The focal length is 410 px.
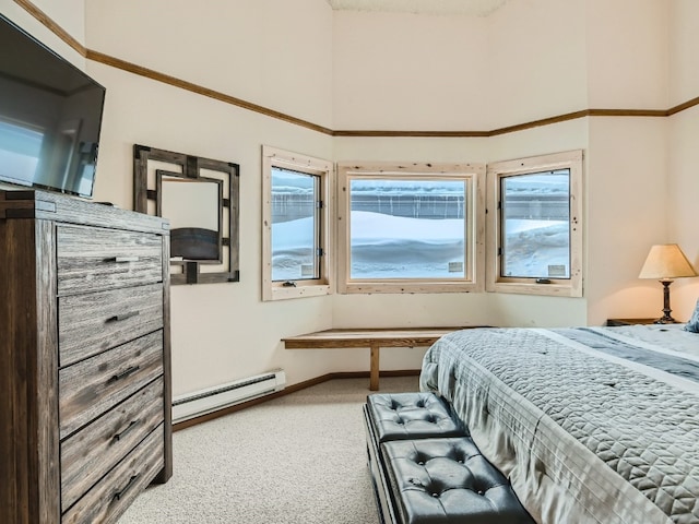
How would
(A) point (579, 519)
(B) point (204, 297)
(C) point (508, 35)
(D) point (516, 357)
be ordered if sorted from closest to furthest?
(A) point (579, 519)
(D) point (516, 357)
(B) point (204, 297)
(C) point (508, 35)

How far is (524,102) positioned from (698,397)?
3341 millimetres

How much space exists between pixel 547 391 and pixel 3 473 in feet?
5.74

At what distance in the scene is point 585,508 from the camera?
957 millimetres

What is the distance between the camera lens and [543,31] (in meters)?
3.75

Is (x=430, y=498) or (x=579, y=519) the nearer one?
(x=579, y=519)

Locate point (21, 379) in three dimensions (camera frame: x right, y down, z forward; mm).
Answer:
(-1029, 368, 1273)

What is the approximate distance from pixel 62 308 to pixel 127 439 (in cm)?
75

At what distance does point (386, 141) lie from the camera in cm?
407

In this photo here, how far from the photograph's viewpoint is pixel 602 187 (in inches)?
138

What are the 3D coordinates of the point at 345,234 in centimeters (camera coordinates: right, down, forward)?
(-4, -28, 407)

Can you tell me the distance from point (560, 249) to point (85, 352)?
376 cm

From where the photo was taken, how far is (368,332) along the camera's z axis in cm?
389

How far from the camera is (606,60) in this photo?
3.50 meters

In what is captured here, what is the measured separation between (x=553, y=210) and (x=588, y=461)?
331cm

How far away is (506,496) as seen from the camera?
4.25ft

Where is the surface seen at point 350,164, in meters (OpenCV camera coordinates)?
(0.01, -0.97, 4.04)

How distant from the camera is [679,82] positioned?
3.40 metres

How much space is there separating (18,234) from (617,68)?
434cm

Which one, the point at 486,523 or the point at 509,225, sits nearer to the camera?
the point at 486,523

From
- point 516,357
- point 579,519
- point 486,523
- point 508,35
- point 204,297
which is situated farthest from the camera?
point 508,35

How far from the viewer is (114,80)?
2607 mm
